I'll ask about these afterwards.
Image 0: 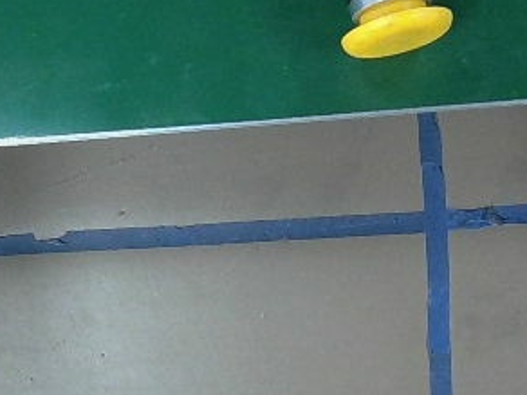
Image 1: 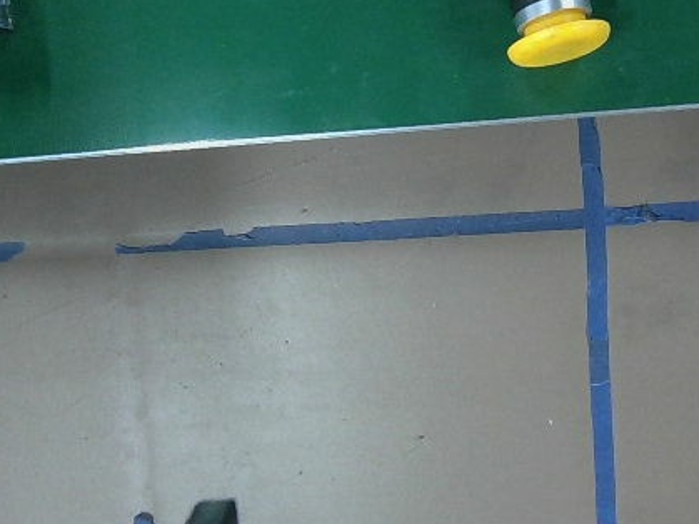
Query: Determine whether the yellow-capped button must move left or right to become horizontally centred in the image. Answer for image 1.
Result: Left
